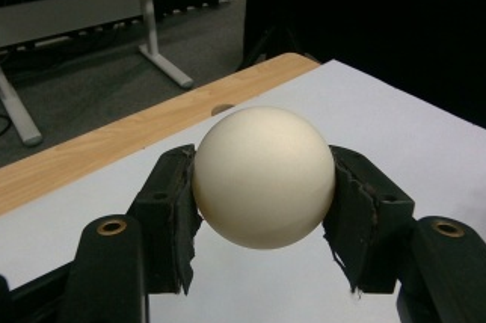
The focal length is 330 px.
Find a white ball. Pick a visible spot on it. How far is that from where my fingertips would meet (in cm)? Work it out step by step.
Where the fingertips would meet: at (257, 183), depth ≈ 11.4 cm
White ball: at (263, 180), depth ≈ 8.4 cm
Ahead = object depth - fingertip depth = 8.4 - 11.4 = -3.0 cm
Right of the fingertips ≈ -0.1 cm
Down from the fingertips ≈ -0.3 cm
Total distance = sqrt(ahead^2 + right^2 + down^2) = sqrt((-3.0)^2 + (-0.1)^2 + (-0.3)^2) = 3.0 cm
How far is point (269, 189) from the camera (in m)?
0.084
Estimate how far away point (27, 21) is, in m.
1.374
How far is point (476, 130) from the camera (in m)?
0.470
